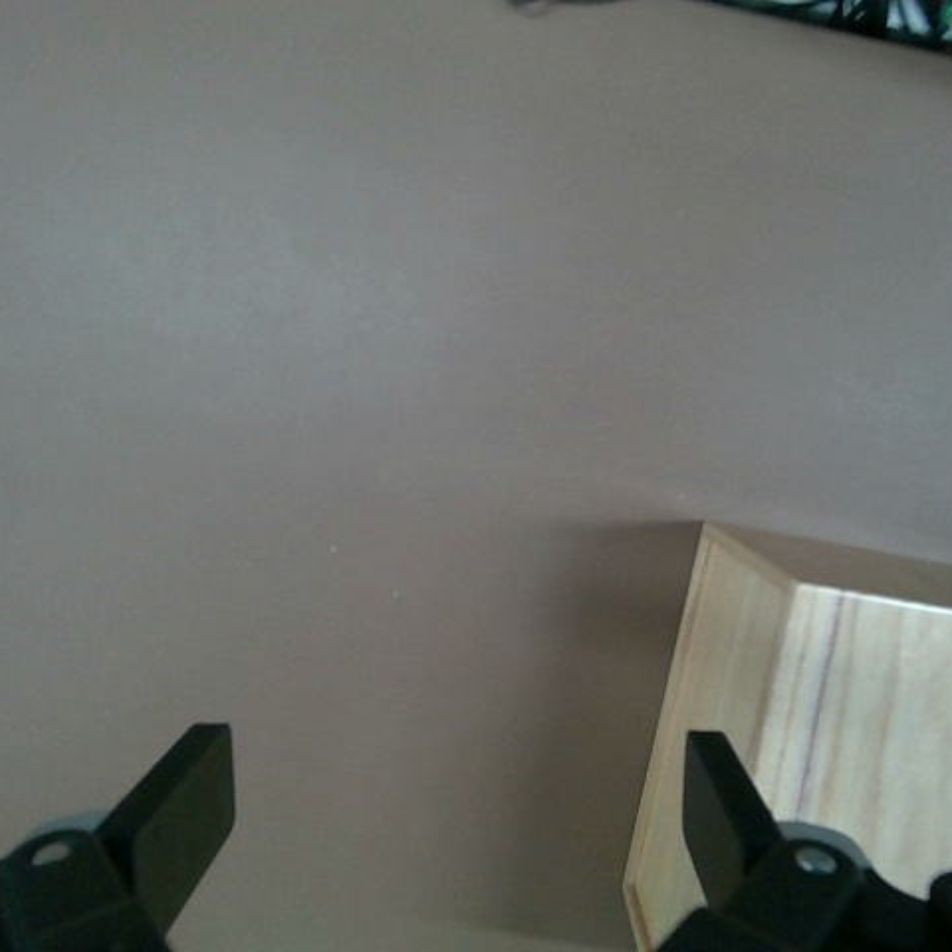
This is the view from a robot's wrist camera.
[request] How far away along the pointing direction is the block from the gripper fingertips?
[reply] Approximately 291 millimeters.
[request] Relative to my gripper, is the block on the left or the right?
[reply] Right.
